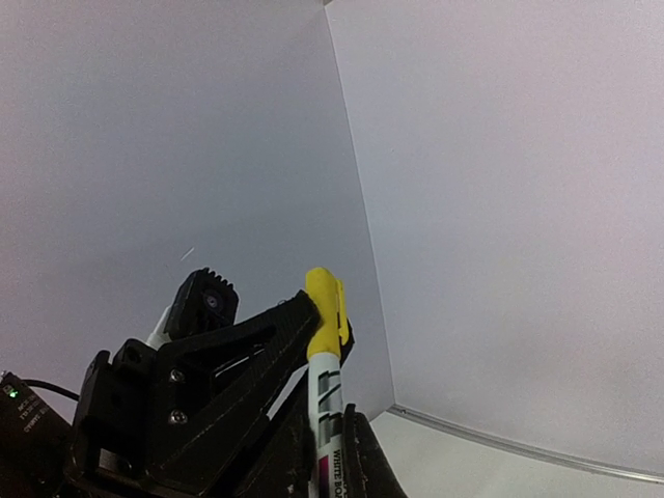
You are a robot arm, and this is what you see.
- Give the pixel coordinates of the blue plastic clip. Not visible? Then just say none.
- none
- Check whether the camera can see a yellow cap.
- Yes
